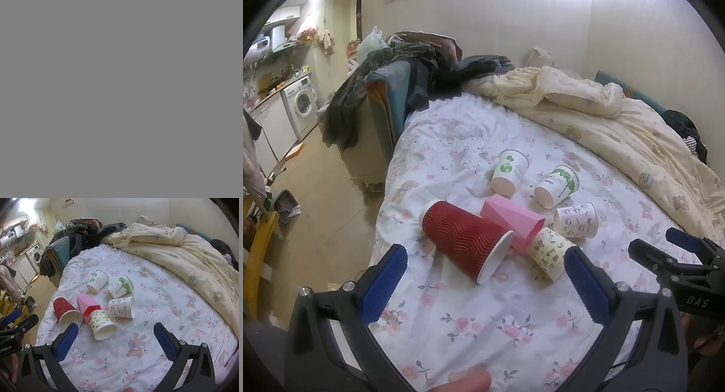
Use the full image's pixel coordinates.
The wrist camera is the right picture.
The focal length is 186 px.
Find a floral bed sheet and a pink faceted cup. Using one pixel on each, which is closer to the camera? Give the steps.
Floral bed sheet: pixel (454, 316), depth: about 20.6 cm
Pink faceted cup: pixel (510, 221), depth: about 27.5 cm
Comparison: 20.6 < 27.5
Closer to the camera: floral bed sheet
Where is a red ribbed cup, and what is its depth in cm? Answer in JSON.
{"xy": [467, 240], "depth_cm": 22.6}
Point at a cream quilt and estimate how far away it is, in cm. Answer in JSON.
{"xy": [619, 121], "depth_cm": 61.1}
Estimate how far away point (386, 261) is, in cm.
8.7
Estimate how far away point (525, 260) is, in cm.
28.6
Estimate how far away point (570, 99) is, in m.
0.523
